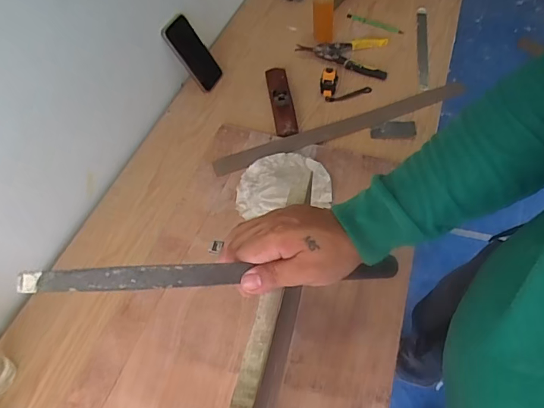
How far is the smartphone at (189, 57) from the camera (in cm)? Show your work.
Edge pixels: (170, 21), (214, 86)
Real span parallel to the image plane ≈ 17.6 cm
Span in pixels = √((214 - 170)² + (86 - 21)²) = 78 px
Focal length ≈ 430 px
Distance = focal length × real span / span in pixels = 430 × 17.6 / 78 = 97.0 cm
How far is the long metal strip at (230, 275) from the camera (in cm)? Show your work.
Edge pixels: (17, 284), (398, 265)
Real span parallel to the image plane ≈ 33.6 cm
Span in pixels = √((398 - 17)² + (284 - 265)²) = 381 px
Distance = focal length × real span / span in pixels = 430 × 33.6 / 381 = 37.9 cm
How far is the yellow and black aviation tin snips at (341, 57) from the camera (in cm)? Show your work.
Edge pixels: (297, 45), (384, 45)
Real span parallel to the image plane ≈ 22.0 cm
Span in pixels = 384 - 297 = 87 px
Distance = focal length × real span / span in pixels = 430 × 22.0 / 87 = 108.7 cm
